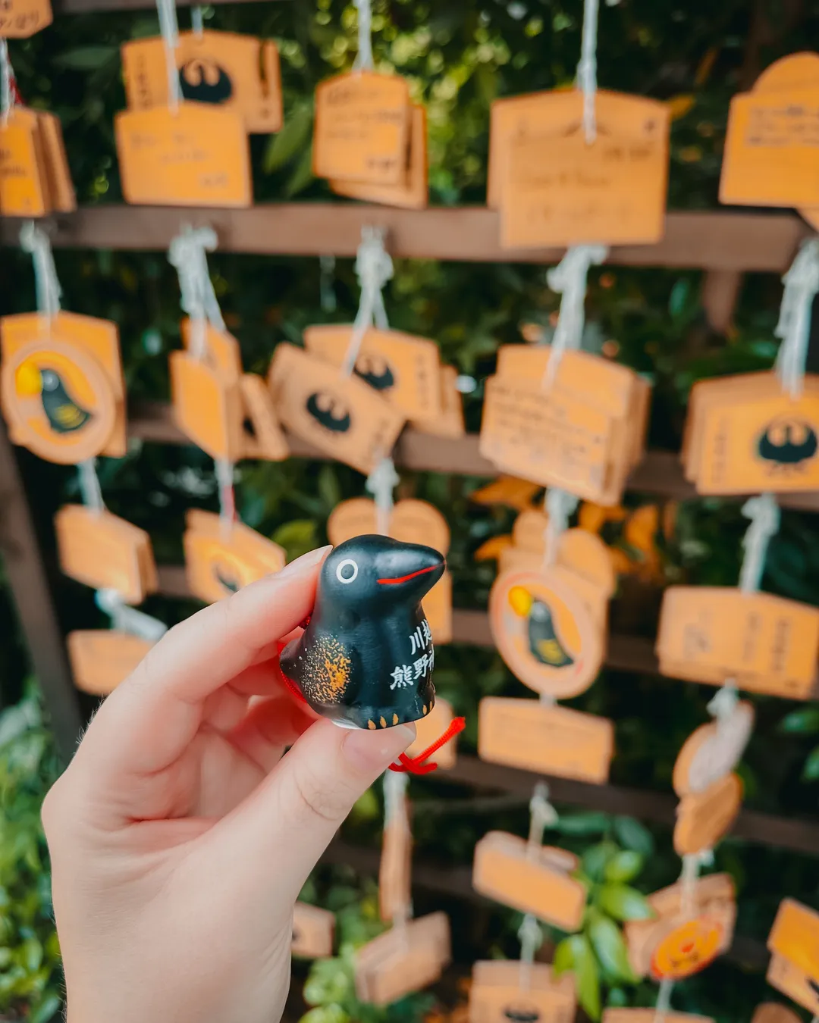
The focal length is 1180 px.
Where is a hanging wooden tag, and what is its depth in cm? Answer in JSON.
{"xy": [582, 170], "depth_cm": 85.2}
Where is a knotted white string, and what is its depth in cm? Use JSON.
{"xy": [370, 292], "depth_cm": 97.9}
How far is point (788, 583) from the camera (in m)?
1.042
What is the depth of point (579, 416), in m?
0.916
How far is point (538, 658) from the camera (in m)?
1.049
